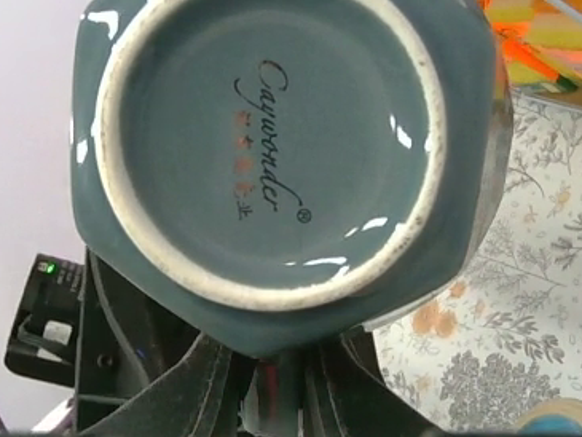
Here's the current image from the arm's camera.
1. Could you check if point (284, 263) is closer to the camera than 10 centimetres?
Yes.
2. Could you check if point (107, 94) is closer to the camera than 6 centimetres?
No.
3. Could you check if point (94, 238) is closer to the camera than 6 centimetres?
No.
